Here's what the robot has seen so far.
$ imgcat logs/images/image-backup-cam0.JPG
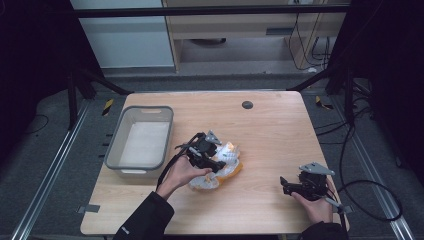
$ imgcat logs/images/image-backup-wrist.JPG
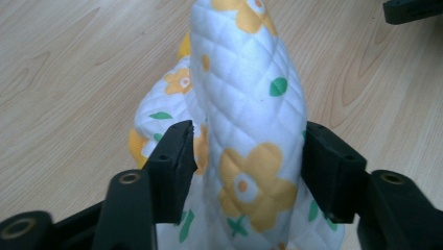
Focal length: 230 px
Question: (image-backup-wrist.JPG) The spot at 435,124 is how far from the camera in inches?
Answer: 8.3 inches.

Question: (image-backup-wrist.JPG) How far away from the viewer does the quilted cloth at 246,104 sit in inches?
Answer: It's 3.1 inches away.

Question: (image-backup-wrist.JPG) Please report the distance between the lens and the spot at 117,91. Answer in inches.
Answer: Close to 8.4 inches.

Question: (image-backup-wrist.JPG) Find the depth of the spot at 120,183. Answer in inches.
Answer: Close to 2.5 inches.

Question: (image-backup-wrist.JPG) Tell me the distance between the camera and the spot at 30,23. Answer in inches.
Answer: Estimated at 9.3 inches.

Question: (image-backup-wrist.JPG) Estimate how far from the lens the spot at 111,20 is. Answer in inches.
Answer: The spot at 111,20 sits about 9.4 inches away.

